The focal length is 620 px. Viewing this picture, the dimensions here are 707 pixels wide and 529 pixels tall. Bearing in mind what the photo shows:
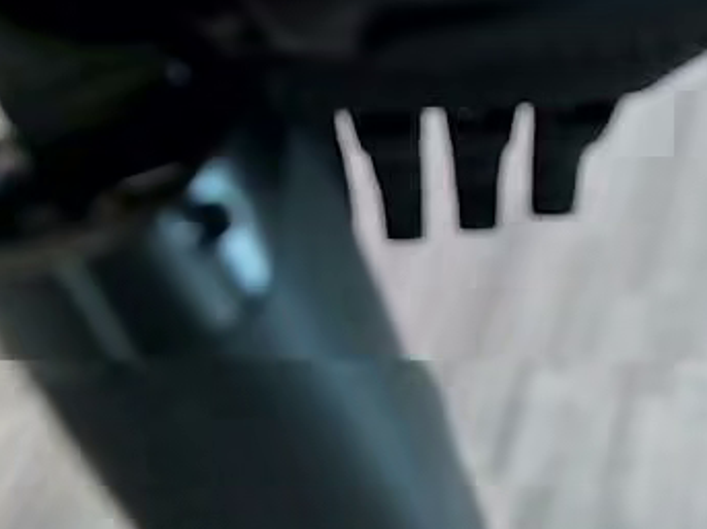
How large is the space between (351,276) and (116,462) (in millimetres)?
32

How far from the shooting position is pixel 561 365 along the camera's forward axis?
589 mm

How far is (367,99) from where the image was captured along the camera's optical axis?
2.61 inches

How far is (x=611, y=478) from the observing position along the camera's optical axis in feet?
1.770

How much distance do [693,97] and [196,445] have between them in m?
0.757

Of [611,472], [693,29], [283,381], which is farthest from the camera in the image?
[611,472]

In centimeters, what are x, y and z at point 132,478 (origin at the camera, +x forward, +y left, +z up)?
(7.7, 2.3, -2.3)

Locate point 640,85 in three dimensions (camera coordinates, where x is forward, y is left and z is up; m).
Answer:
(0.064, -0.032, 0.020)

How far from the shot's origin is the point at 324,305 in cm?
7.4

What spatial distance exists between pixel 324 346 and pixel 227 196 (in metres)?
0.020

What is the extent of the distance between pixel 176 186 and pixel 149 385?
0.021m

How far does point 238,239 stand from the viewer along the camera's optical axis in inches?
2.64

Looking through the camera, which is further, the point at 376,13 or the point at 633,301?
the point at 633,301

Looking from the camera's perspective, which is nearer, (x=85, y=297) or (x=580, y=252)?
(x=85, y=297)

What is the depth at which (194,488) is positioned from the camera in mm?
77

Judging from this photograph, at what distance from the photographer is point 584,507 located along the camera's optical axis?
1.758ft

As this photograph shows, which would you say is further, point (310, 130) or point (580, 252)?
point (580, 252)

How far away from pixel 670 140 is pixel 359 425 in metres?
0.700

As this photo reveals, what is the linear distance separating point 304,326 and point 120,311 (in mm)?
18

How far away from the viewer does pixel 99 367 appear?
0.069 meters

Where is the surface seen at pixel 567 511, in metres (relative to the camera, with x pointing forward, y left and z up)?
(0.538, -0.187, -0.216)

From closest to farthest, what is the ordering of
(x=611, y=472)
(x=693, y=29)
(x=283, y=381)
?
(x=693, y=29), (x=283, y=381), (x=611, y=472)

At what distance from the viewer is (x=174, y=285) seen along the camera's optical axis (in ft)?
0.217
